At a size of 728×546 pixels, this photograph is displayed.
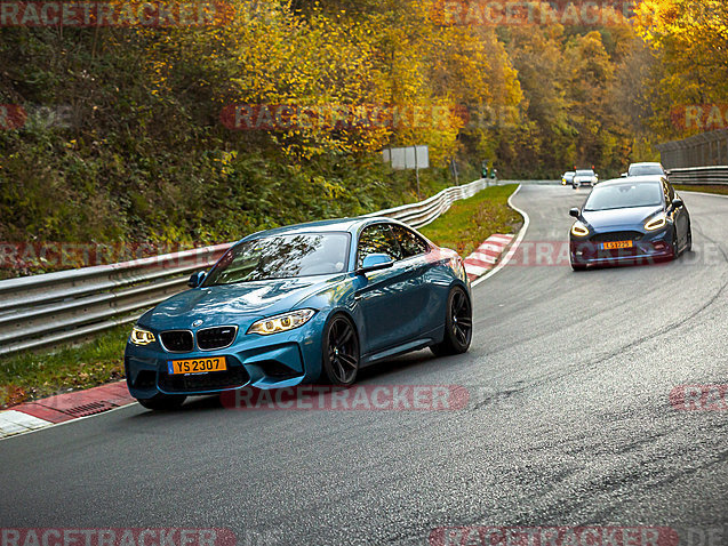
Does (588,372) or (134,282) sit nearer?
(588,372)

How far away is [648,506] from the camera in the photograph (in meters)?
4.83

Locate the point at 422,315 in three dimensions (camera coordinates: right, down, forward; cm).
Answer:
(60, 44, 1029)

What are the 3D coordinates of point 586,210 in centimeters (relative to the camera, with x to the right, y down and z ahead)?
(428, -120, 1926)

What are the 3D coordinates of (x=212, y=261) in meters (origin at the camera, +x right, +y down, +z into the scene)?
(-2.17, -0.17, 14.33)

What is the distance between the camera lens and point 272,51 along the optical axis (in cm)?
2482

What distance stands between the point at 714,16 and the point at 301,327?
42.1m

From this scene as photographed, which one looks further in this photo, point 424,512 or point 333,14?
point 333,14

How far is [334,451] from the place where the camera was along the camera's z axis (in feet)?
21.3

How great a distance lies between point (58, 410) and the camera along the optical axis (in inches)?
372

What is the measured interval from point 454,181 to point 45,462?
66265 millimetres

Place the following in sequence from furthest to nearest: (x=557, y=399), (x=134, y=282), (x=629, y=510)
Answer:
(x=134, y=282), (x=557, y=399), (x=629, y=510)

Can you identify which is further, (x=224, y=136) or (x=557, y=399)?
(x=224, y=136)

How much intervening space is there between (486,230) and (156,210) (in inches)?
445

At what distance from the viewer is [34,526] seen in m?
5.33

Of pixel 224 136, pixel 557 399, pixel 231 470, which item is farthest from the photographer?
pixel 224 136

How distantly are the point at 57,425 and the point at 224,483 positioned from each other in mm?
3486

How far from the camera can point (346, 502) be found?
17.2 ft

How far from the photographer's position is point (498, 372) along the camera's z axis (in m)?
9.17

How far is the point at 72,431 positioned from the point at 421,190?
37.8m

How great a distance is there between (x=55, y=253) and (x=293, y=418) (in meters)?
9.34

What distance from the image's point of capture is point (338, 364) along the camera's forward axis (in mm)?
9024

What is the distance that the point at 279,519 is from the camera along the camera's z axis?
5.06m
